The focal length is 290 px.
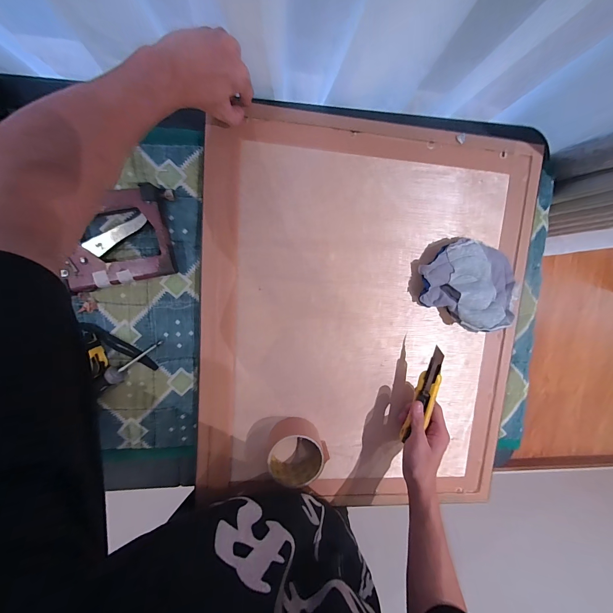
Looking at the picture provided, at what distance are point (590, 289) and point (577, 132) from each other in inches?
51.78

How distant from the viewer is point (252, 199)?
40.3cm

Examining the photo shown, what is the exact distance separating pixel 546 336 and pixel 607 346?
12.21 inches

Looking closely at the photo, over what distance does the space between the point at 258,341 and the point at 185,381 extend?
0.129 metres

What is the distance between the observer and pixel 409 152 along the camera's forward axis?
431 millimetres

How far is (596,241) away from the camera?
0.793 meters

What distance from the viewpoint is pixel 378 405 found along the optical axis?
473 millimetres

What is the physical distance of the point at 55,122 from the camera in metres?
0.190

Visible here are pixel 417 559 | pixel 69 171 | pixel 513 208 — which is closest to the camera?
pixel 69 171

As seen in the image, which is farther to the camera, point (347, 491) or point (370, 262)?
point (347, 491)

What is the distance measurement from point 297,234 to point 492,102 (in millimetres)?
427

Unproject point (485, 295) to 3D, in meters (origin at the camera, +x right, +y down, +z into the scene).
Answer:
(0.267, -0.017, 0.427)

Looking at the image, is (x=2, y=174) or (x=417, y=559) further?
(x=417, y=559)

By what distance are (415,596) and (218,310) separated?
44.9cm

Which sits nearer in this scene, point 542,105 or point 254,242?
point 254,242

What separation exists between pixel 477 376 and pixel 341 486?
11.66 inches

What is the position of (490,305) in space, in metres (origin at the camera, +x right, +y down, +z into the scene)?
(0.281, -0.001, 0.437)

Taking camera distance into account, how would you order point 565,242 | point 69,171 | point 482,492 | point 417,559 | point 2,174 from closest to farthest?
1. point 2,174
2. point 69,171
3. point 417,559
4. point 482,492
5. point 565,242

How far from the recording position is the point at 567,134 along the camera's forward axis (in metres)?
0.453

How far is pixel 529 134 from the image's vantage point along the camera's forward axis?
0.489 metres

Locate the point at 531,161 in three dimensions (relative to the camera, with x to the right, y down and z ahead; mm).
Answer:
(348, -224, 441)

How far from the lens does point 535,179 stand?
0.445 metres

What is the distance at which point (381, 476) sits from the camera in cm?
49.1
